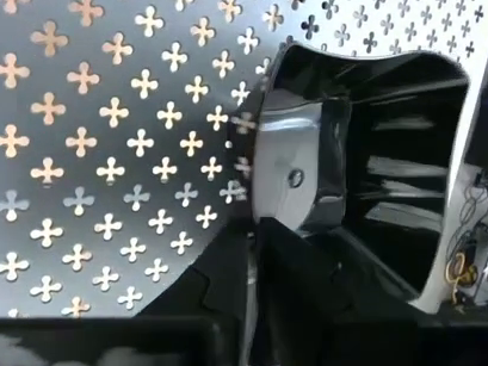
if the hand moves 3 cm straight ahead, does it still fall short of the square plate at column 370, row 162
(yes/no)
yes

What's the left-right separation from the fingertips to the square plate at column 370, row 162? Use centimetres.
4.6 cm right

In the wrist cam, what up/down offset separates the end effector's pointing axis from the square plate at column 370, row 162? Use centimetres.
0.6 cm up

